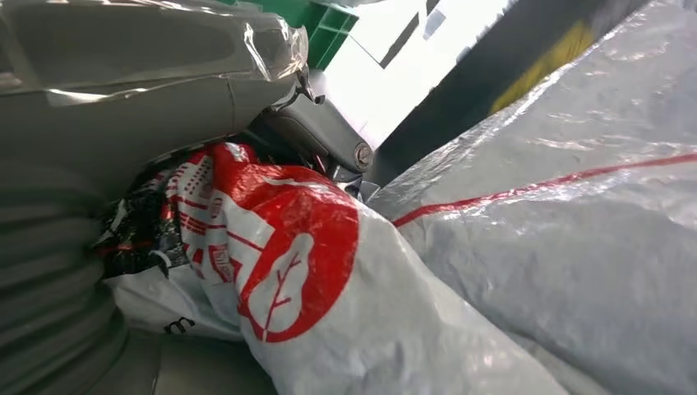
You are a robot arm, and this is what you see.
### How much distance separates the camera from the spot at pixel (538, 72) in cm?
about 31.9 cm

